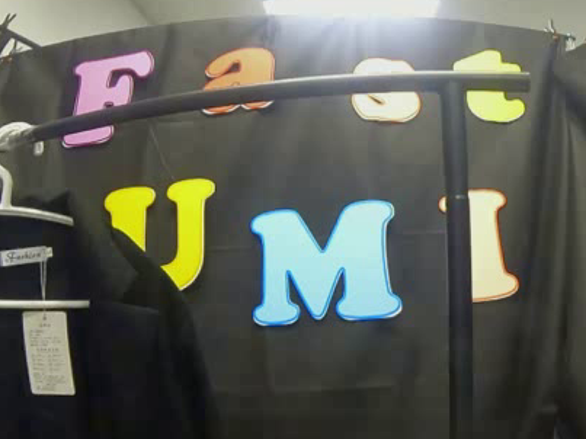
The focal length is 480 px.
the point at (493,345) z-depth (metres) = 0.93
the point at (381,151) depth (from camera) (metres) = 1.12
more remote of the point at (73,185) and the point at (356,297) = point at (73,185)
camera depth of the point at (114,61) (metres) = 1.29
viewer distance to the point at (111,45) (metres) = 1.31
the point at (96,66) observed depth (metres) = 1.30
